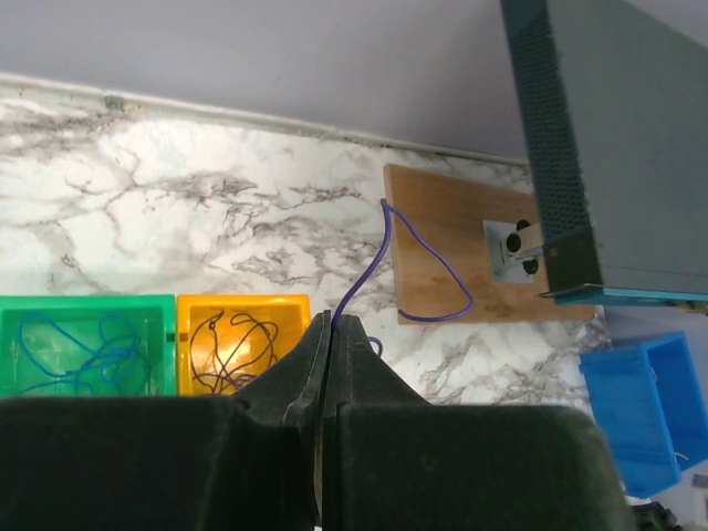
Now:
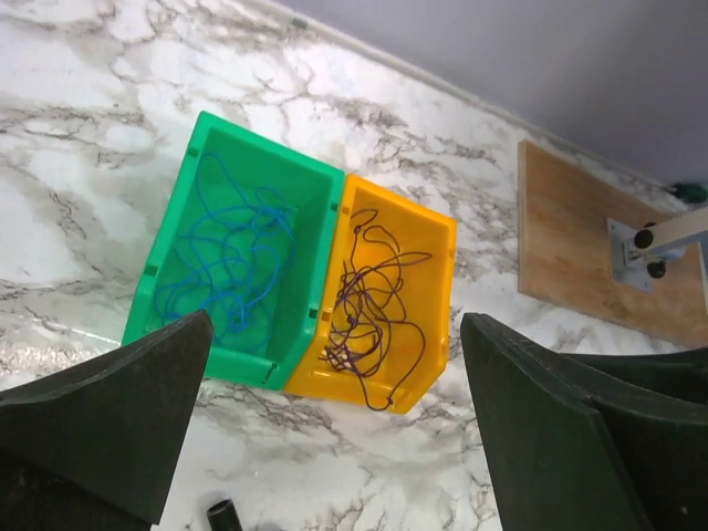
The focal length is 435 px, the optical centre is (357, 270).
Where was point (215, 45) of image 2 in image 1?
[10, 161]
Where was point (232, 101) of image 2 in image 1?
[46, 220]
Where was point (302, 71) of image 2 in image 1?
[124, 160]
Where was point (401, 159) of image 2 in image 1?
[254, 226]
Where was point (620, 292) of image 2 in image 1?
[501, 291]
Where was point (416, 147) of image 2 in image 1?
[270, 207]
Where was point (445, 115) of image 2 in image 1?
[298, 161]
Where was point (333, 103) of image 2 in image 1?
[167, 187]
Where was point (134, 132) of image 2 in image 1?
out of view
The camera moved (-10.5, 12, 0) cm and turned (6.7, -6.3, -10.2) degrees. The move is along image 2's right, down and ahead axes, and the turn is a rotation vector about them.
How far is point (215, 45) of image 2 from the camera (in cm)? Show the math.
Same point in image 1: (10, 161)
Lens distortion: small
Without the rotation = (10, 161) rotated by (-6.7, 6.3, 10.2) degrees = (108, 170)
Disparity in y = 170 - 45 = 125 px
Pixels from centre = 170 - 270 = -100 px
Depth = (focal length × move down - pixels from centre × move ahead) / disparity = (435 × 12 - (-100) × 0) / 125 = (5220 - 0) / 125 = 5220 / 125 = 41.8 cm
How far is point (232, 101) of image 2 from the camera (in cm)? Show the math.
Same point in image 1: (46, 220)
Lens distortion: small
Without the rotation = (46, 220) rotated by (-6.7, 6.3, 10.2) degrees = (124, 227)
Disparity in y = 227 - 101 = 126 px
Pixels from centre = 227 - 270 = -43 px
Depth = (focal length × move down - pixels from centre × move ahead) / disparity = (435 × 12 - (-43) × 0) / 126 = (5220 - 0) / 126 = 5220 / 126 = 41.4 cm
